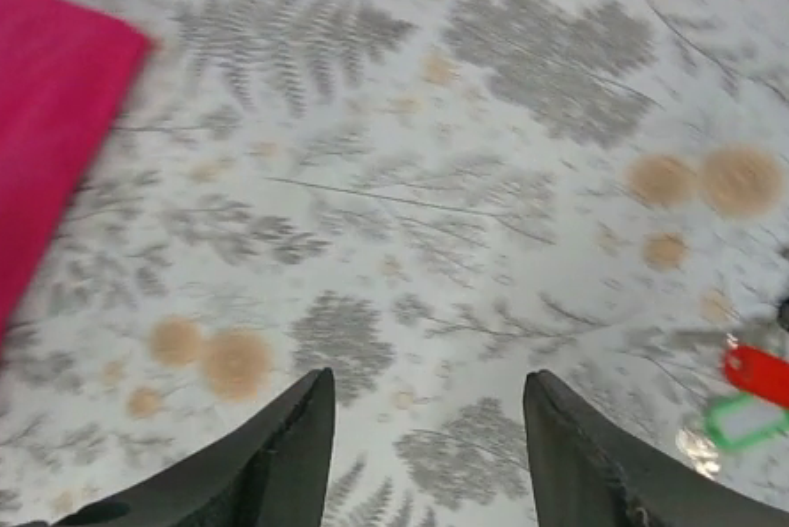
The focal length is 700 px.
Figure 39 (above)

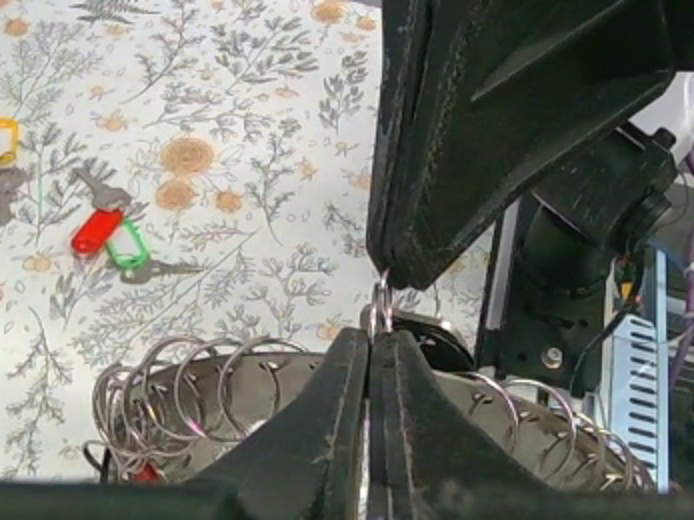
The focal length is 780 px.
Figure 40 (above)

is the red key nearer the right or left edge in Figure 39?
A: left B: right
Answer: B
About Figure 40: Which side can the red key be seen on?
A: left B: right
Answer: A
